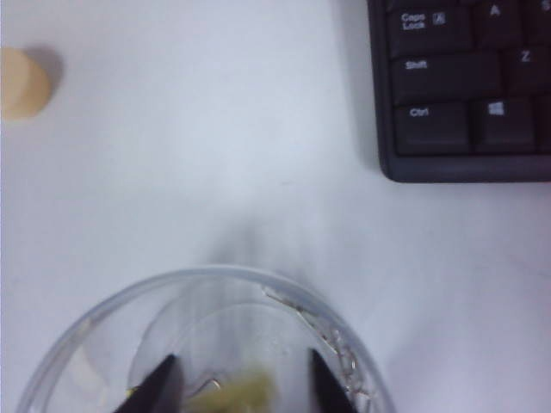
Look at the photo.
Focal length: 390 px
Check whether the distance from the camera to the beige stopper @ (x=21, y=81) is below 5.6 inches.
no
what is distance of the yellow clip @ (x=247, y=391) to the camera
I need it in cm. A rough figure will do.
15 centimetres
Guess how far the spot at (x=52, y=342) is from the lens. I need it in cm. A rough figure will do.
17 centimetres
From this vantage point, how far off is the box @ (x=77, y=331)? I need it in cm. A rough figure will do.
17 centimetres
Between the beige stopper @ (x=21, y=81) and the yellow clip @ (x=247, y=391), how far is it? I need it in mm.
174 millimetres
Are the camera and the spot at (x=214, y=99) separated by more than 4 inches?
yes
